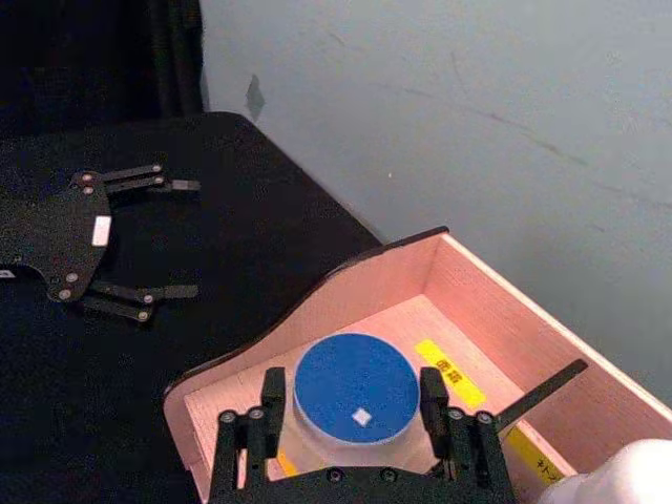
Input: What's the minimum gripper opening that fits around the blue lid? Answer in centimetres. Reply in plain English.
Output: Around 5 centimetres, I'd say.
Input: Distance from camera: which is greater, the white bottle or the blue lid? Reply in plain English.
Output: My answer is the blue lid.
